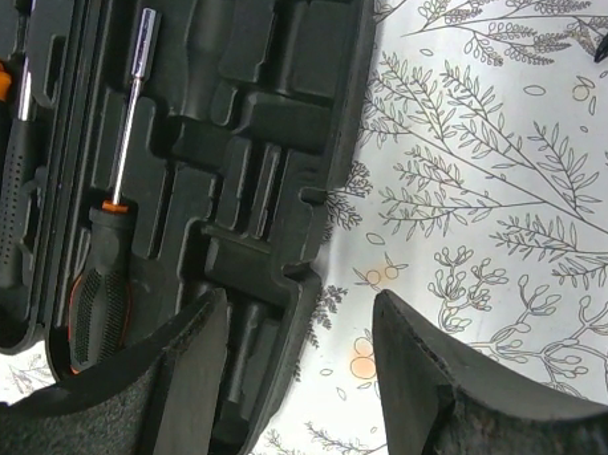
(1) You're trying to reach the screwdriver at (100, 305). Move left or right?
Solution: left
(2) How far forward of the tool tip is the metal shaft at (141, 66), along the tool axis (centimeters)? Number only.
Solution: 15.0
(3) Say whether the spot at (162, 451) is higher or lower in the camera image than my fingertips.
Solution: lower
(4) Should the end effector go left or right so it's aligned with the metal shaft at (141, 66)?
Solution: left
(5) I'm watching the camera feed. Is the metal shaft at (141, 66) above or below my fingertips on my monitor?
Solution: above
